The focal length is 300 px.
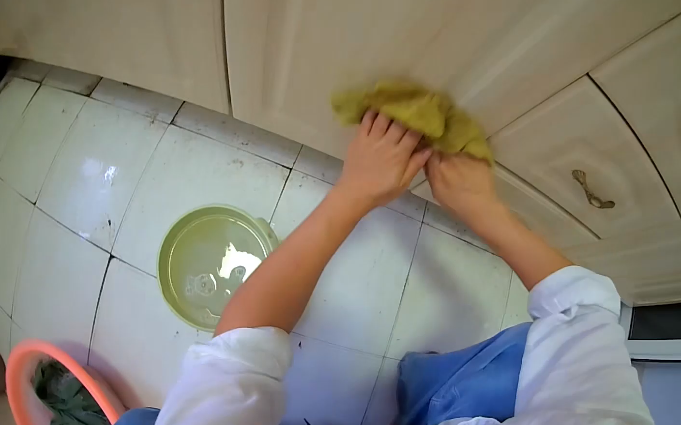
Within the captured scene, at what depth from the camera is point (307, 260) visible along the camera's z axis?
304 millimetres

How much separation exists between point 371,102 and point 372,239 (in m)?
0.341

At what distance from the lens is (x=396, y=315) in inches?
22.70

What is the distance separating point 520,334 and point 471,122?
0.247 m

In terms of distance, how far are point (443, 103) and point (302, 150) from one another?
14.23 inches

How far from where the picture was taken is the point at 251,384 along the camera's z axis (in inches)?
8.48

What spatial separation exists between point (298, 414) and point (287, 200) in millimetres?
425

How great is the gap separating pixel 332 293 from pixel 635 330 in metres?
1.244

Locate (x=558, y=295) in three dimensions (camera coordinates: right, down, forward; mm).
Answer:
(237, 88, 250)

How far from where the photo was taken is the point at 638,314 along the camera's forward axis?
68.3 cm

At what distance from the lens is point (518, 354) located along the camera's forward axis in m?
0.240

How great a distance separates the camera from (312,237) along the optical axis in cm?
30.9

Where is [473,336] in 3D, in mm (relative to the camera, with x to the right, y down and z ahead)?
(305, 287, 595)

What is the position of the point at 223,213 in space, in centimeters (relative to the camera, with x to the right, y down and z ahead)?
(-19.3, 0.0, 46.5)

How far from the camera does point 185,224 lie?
440mm

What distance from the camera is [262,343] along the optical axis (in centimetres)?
24.8

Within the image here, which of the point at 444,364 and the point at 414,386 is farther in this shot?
the point at 414,386

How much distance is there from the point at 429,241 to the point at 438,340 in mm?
221

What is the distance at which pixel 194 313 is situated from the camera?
0.428 meters
